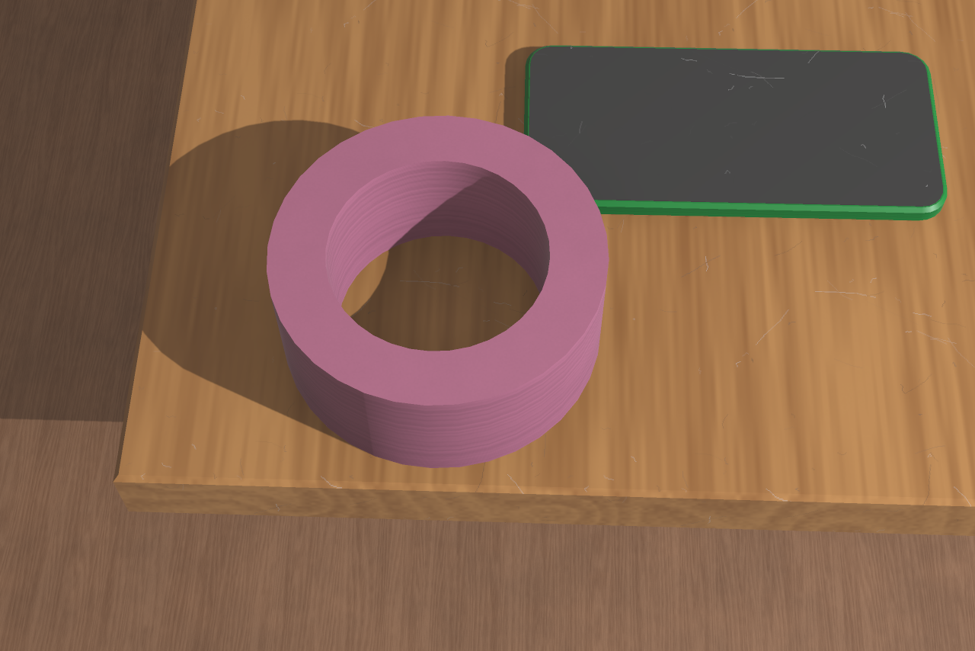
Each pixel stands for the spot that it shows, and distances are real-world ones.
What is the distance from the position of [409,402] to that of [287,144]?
155 millimetres

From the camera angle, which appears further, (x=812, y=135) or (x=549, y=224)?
(x=812, y=135)

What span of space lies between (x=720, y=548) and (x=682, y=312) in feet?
2.43

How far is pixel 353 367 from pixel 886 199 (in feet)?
0.71

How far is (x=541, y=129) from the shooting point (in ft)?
1.96

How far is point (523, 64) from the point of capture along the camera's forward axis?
624 mm

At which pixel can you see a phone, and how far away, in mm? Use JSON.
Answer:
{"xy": [741, 130], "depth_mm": 597}

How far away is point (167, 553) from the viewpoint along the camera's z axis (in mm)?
1274

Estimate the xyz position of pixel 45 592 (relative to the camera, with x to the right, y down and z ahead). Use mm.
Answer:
(-360, 217, 1258)

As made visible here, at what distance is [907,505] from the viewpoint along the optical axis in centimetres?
53.1

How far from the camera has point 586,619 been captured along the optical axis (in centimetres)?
124.4

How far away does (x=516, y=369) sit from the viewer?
1.642ft

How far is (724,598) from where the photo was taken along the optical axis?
1252 mm

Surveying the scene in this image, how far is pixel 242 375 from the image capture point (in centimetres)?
55.4

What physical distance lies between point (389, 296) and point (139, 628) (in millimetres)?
759

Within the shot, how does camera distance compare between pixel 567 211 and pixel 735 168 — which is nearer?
pixel 567 211

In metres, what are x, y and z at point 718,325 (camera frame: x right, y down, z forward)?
(0.084, 0.000, 0.563)

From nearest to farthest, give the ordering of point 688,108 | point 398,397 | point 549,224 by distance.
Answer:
1. point 398,397
2. point 549,224
3. point 688,108
